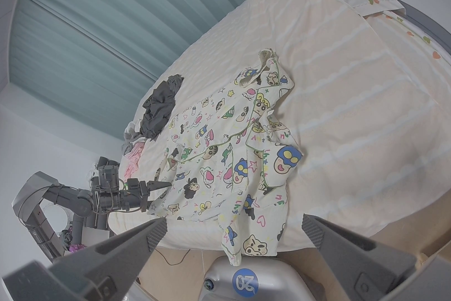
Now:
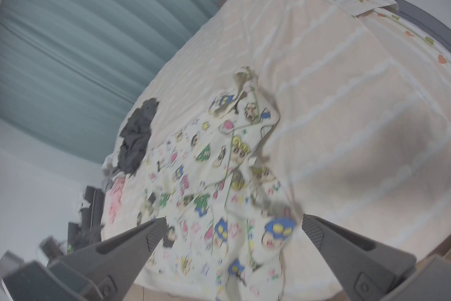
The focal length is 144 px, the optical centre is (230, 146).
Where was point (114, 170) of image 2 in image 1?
[135, 135]
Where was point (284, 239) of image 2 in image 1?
[292, 166]
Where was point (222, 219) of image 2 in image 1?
[242, 159]
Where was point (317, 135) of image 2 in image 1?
[321, 99]
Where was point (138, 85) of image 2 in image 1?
[160, 64]
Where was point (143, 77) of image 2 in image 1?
[167, 57]
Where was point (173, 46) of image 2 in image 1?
[199, 30]
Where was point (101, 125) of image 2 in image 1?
[120, 100]
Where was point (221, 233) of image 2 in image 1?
[241, 171]
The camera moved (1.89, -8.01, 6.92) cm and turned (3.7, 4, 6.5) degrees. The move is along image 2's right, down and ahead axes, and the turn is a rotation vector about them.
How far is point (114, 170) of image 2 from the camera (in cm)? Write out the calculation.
Match in image 1: (135, 135)
Lens distortion: too large to triangulate
Depth ≈ 66.1 cm
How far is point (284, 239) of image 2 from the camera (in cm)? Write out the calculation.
Match in image 1: (292, 166)
Lens distortion: too large to triangulate
Depth ≈ 15.8 cm
